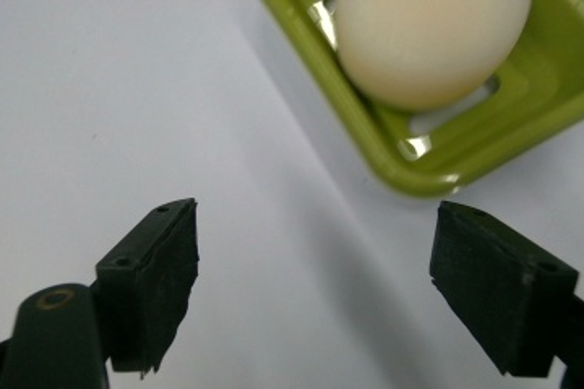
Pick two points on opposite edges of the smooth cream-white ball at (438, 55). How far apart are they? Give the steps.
Real size ≈ 5.6 cm
Opposite edges: (338, 55), (506, 55)
Apparent size = 506 - 338 = 168 px
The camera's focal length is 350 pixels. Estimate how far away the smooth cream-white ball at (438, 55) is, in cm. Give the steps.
Depth = focal length × real size / apparent size = 350 × 5.6 / 168 = 11.7 cm
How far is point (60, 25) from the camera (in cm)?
19.6
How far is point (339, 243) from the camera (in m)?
0.154
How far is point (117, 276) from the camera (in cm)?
6.3
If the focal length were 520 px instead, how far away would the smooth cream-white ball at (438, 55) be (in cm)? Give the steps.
Depth = focal length × real size / apparent size = 520 × 5.6 / 168 = 17.3 cm
